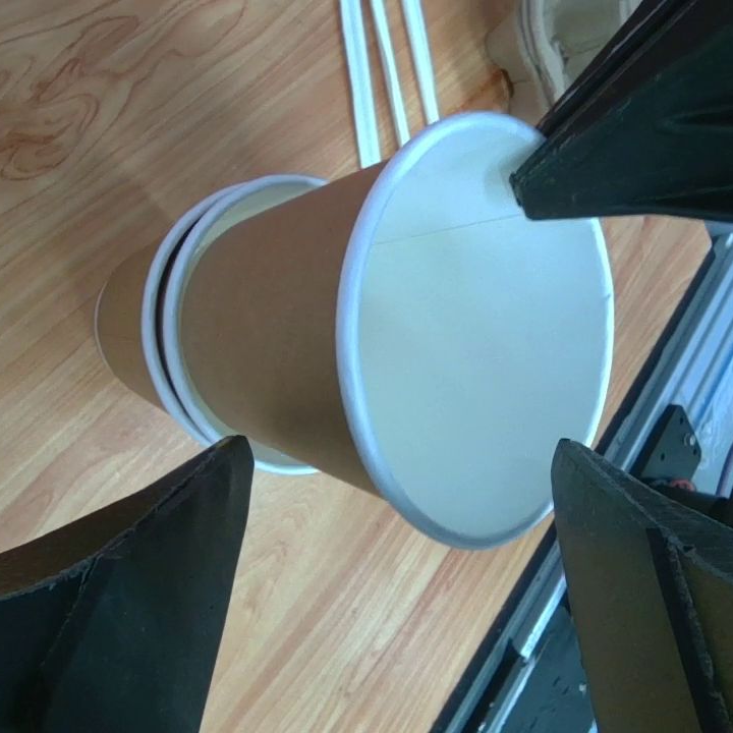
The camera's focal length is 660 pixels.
How far away is the kraft cup near (392, 327) from the hand's fingertips? Answer: That's about 1.5 inches.
